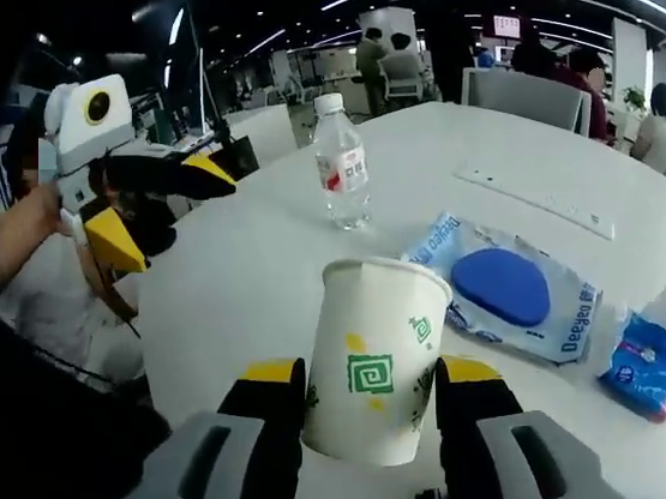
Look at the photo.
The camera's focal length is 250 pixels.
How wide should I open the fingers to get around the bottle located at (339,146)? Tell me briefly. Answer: Something like 0.06 meters.
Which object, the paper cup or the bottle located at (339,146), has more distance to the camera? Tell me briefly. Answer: I think the bottle.
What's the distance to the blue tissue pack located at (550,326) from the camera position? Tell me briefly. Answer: About 0.18 meters from the camera.
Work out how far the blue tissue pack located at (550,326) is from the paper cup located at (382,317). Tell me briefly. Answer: It's about 0.20 meters.
